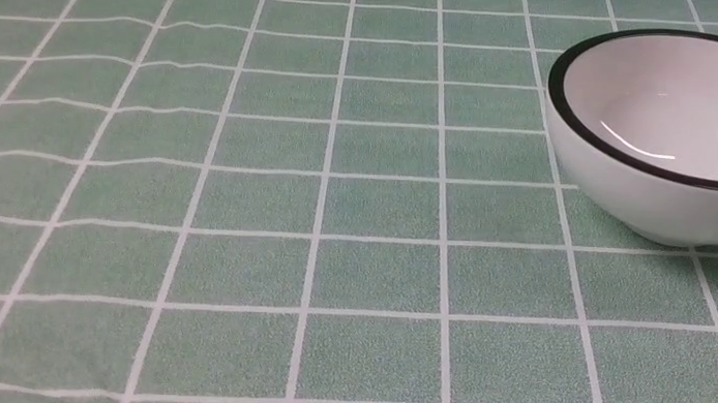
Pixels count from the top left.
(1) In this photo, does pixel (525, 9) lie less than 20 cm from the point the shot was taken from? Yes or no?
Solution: No
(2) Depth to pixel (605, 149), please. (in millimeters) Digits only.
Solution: 302
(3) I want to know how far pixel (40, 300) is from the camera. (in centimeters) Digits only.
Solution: 31.8
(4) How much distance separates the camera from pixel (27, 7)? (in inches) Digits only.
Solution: 18.9
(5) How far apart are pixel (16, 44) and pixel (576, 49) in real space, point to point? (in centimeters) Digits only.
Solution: 25.8
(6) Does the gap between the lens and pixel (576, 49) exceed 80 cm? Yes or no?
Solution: No
